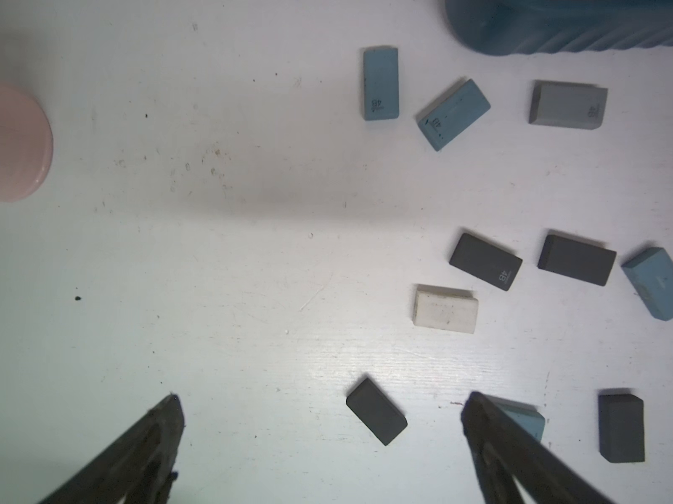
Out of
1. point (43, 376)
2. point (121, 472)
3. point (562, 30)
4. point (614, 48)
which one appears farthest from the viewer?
point (43, 376)

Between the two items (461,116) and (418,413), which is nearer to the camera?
(461,116)

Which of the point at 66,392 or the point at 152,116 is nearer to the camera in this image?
the point at 152,116

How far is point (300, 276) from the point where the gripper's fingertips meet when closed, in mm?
139

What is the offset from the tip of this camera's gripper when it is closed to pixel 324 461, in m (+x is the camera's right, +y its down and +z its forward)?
(-0.007, 0.116, 0.144)

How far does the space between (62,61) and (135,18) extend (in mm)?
71

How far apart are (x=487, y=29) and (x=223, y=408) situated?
324mm

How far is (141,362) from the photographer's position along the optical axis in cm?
23.9

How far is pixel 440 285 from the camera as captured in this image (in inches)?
8.88

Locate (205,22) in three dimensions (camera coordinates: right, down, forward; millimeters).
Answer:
(-103, -169, 216)

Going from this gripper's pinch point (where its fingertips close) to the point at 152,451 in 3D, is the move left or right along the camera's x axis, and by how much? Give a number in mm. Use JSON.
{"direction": "left", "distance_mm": 47}

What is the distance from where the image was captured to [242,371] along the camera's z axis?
23.6cm

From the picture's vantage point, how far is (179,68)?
0.22 metres

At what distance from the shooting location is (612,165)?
21.5cm

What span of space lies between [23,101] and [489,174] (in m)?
0.37

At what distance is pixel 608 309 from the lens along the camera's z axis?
22.3 cm

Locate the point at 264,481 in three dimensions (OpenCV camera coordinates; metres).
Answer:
(-0.062, 0.185, 0.243)

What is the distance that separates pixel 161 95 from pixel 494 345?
324 millimetres

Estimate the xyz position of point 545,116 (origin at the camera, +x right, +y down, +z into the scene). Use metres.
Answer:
(0.147, -0.090, 0.206)

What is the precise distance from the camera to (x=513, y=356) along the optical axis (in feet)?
0.75

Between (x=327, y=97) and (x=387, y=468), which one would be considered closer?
(x=327, y=97)

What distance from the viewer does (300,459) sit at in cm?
24.1

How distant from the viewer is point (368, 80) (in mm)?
208

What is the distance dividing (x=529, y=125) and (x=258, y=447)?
322 mm

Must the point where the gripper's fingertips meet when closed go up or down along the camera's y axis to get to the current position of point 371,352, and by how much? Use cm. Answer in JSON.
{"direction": "down", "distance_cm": 2.6}

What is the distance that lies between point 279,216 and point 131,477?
176 mm

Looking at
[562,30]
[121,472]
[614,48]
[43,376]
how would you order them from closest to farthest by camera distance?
[121,472], [562,30], [614,48], [43,376]
